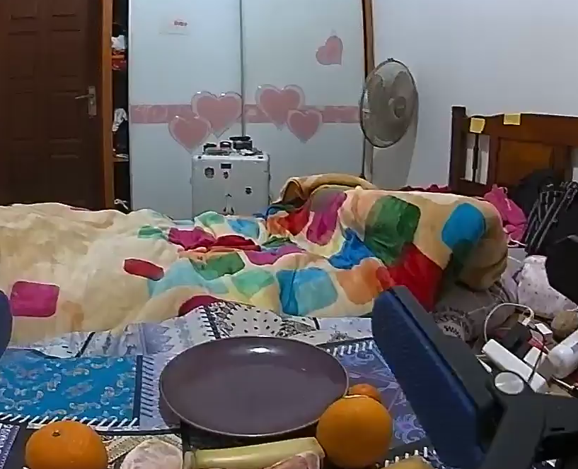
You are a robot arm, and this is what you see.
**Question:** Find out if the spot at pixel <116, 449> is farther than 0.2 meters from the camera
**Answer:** Yes

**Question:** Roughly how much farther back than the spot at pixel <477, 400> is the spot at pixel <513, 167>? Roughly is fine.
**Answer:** 1.5 meters

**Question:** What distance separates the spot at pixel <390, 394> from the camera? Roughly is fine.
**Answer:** 0.4 meters

